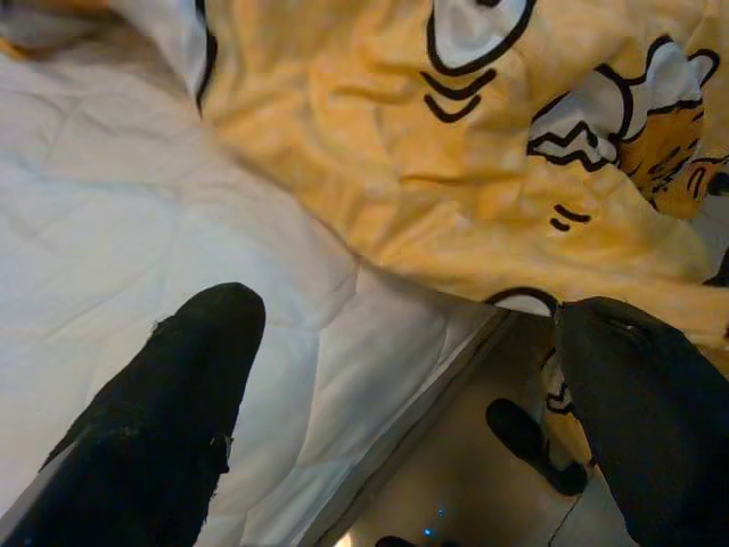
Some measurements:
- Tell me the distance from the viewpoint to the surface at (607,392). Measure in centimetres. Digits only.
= 8.2
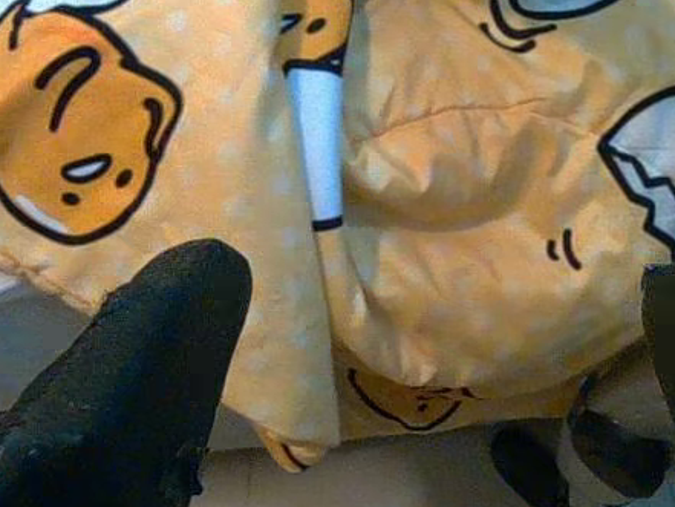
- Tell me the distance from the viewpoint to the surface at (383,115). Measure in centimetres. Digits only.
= 33.6
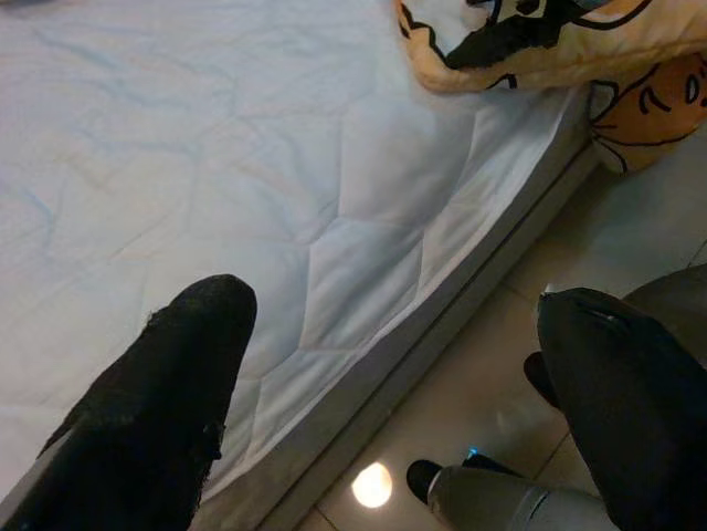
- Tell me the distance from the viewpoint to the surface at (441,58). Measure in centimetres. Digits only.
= 35.3
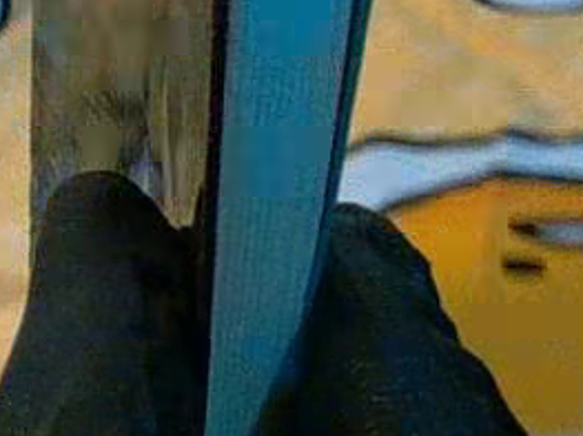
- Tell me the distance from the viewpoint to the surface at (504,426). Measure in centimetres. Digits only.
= 6.5
